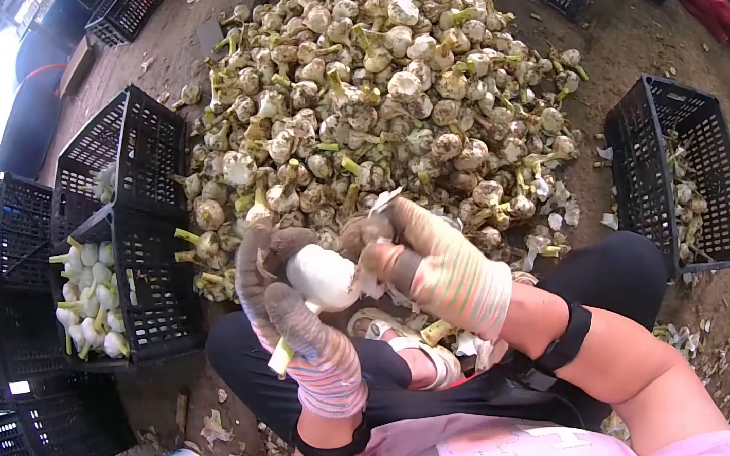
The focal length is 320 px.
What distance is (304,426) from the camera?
0.797 ft

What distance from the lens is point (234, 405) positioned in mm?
610

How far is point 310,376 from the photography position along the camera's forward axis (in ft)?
0.648

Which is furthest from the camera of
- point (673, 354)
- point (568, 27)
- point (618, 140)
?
point (568, 27)

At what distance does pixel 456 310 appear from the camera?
19.6 centimetres

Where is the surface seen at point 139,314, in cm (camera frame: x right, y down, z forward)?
(-43.5, 15.7, 47.0)

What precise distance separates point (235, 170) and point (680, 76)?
4.499 feet

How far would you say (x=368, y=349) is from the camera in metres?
0.546

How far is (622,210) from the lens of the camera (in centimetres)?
58.4

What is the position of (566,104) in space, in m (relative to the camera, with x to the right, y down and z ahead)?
(0.518, -0.333, 0.665)

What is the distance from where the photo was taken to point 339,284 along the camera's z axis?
0.212 metres

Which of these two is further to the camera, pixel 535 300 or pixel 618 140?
pixel 618 140

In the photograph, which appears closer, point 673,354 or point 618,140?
point 673,354

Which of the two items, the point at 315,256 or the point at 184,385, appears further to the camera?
the point at 184,385

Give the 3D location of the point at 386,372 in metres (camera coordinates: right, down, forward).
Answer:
(0.030, 0.245, 0.498)

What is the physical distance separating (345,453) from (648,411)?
0.277 metres

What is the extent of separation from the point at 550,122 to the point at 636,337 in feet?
1.947

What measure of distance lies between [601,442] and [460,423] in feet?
0.498

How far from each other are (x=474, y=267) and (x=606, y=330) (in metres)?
0.131

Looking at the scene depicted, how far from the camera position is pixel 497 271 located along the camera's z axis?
0.204 meters

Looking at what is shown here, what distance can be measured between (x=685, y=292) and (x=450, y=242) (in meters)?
0.894

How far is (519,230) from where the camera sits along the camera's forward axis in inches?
25.21

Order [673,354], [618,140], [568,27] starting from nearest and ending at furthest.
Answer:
1. [673,354]
2. [618,140]
3. [568,27]
